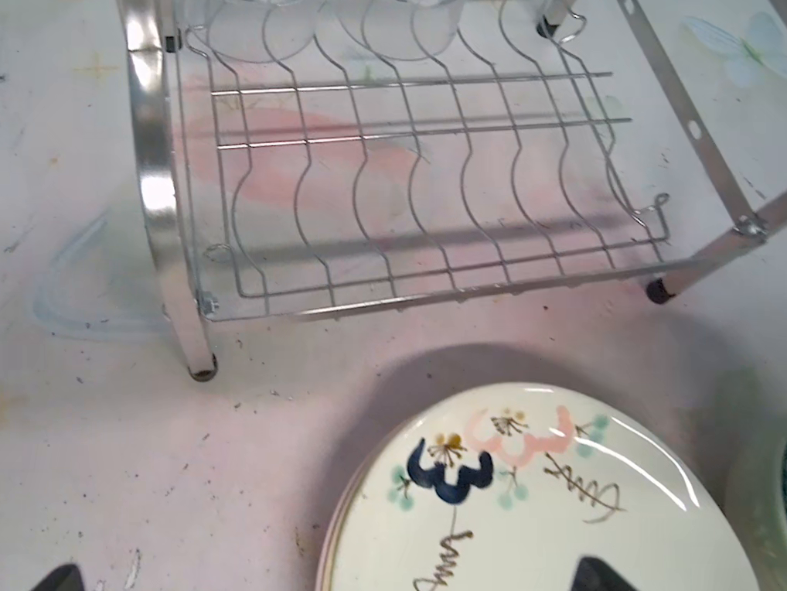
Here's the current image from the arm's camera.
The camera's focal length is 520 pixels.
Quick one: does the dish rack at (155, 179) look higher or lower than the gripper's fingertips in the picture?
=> Higher.
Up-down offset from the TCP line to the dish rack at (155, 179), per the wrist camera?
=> Up 39 mm.
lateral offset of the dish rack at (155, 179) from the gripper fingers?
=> Left 53 mm.
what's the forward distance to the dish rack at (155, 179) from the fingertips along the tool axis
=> ~106 mm.
